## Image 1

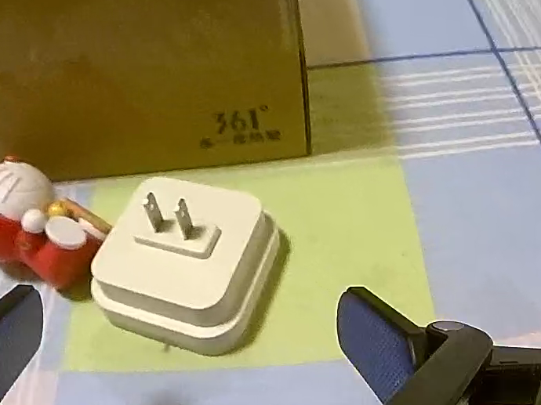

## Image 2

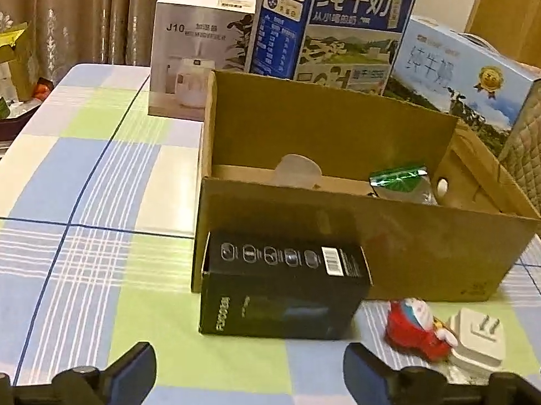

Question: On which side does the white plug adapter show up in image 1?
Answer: left

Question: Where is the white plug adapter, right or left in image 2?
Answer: right

